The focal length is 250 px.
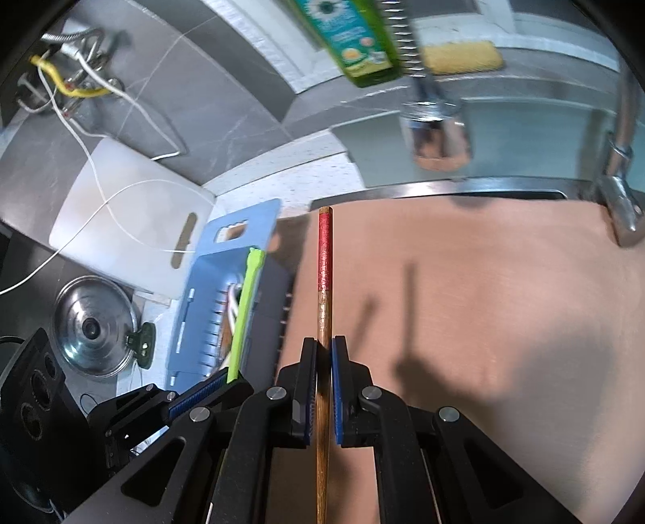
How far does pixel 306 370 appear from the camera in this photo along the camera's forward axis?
3.67 inches

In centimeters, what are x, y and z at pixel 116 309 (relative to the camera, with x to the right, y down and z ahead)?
(-60.9, 8.6, 53.9)

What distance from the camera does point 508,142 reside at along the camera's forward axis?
0.178 meters

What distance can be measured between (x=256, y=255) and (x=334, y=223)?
17.0 cm

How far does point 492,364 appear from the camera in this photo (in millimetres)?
153

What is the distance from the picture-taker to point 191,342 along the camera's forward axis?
343 mm

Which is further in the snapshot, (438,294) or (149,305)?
(149,305)

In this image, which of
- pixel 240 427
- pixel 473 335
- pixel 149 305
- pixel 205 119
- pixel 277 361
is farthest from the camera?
pixel 149 305

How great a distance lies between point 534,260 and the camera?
0.155 metres

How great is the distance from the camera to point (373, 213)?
269 millimetres

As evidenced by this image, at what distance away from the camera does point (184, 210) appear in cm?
50.7

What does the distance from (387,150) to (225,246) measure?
0.777 feet

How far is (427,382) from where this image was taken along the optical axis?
178 millimetres

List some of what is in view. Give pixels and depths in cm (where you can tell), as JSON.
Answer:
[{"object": "pot lid", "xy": [95, 327]}, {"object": "basket", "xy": [206, 282], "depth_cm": 37.0}, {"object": "mat", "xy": [504, 322], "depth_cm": 15.8}]

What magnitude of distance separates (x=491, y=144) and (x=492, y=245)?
11.9 centimetres

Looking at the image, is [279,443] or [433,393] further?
[433,393]

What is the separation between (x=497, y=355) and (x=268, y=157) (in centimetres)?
45.9

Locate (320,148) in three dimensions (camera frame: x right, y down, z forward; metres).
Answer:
(-0.005, -0.220, 0.375)
